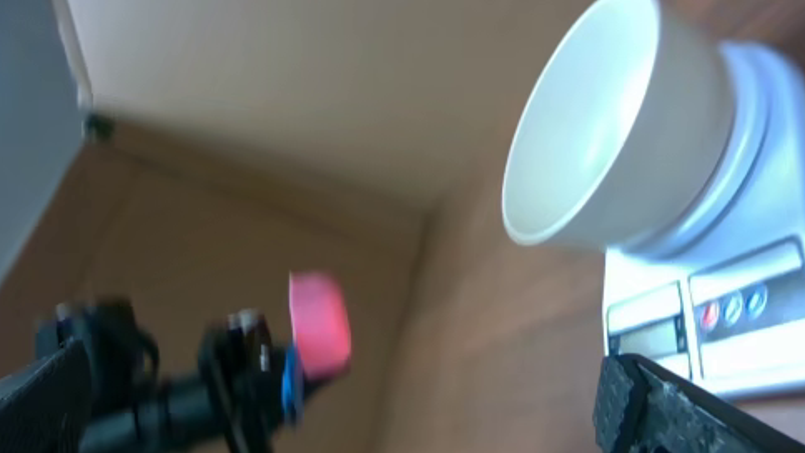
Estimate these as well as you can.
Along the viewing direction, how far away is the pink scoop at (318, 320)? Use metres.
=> 0.377 metres
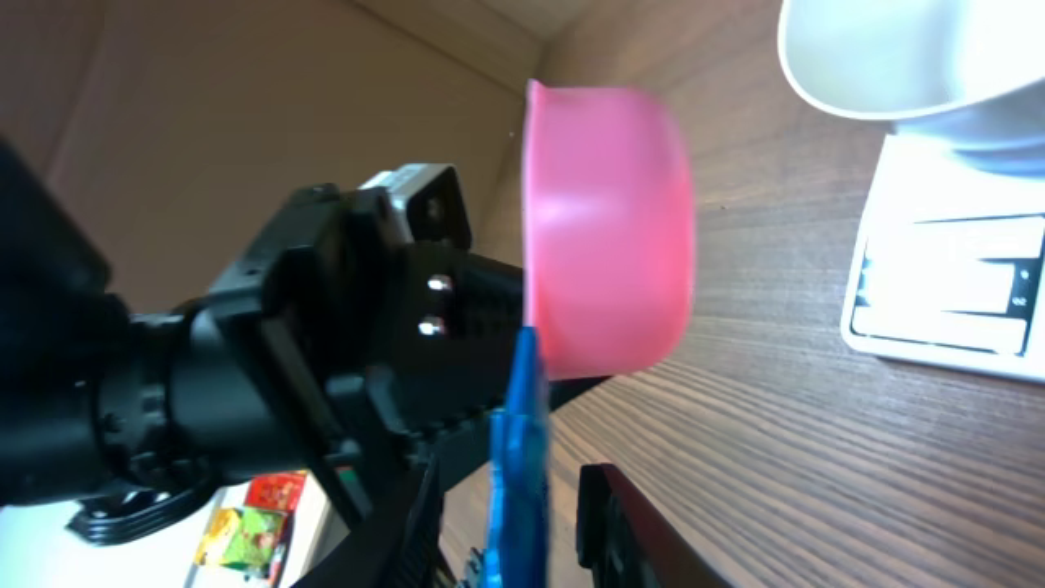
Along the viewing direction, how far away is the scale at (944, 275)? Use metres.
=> 0.223 metres
